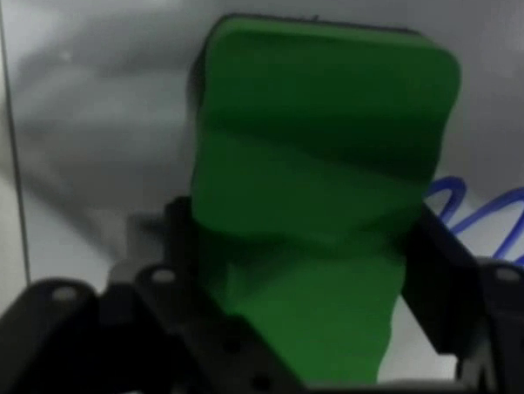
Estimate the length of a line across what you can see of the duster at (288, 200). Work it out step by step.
Physical size: about 5.3 cm
Edges: (190, 191), (418, 213)
Apparent size = sqrt((418 - 190)^2 + (213 - 191)^2) = 229 px
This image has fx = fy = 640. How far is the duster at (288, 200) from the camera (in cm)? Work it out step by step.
Depth = focal length * physical size / apparent size = 640 * 5.3 / 229 = 14.8 cm
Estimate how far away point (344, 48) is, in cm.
13.5
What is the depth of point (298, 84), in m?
0.14
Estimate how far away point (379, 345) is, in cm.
16.2
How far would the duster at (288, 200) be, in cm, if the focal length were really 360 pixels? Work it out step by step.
Depth = focal length * physical size / apparent size = 360 * 5.3 / 229 = 8.3 cm
